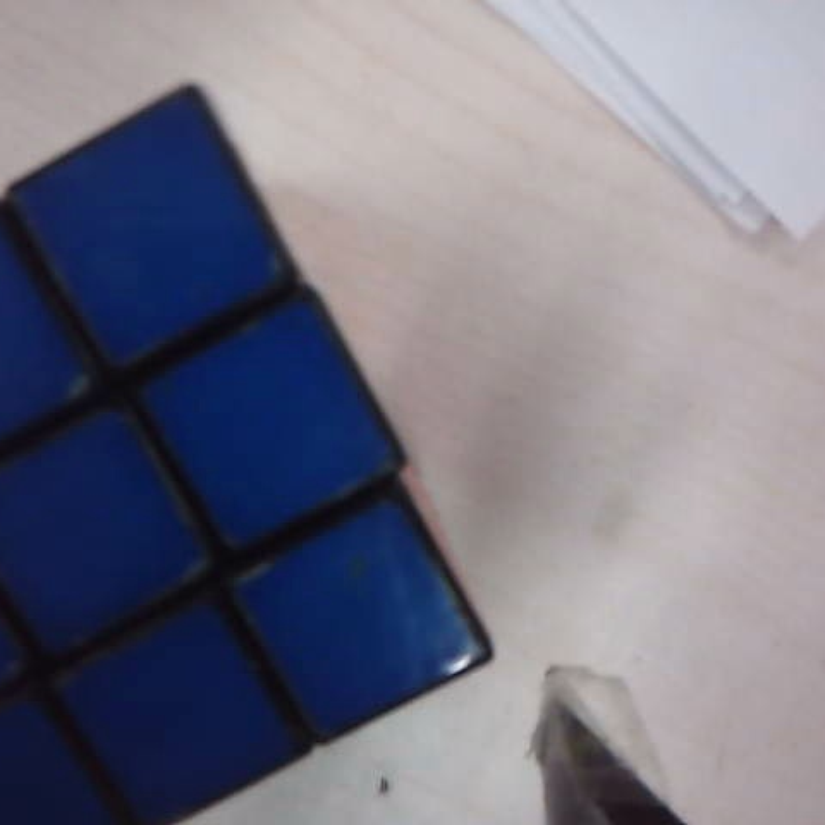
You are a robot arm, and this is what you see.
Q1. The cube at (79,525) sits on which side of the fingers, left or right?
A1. Left

